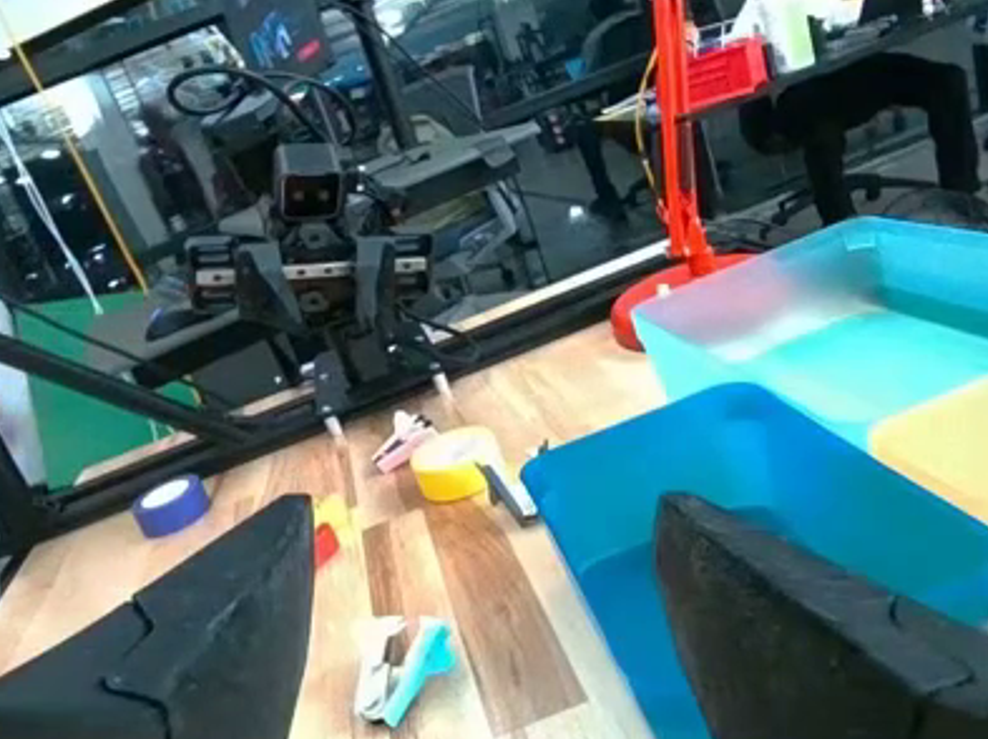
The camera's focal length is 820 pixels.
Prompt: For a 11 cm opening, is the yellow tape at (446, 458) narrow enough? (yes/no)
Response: yes

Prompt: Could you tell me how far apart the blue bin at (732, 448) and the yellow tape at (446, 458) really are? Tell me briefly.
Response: About 19.9 cm.

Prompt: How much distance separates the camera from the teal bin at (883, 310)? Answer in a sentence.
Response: Its depth is about 58.0 cm.

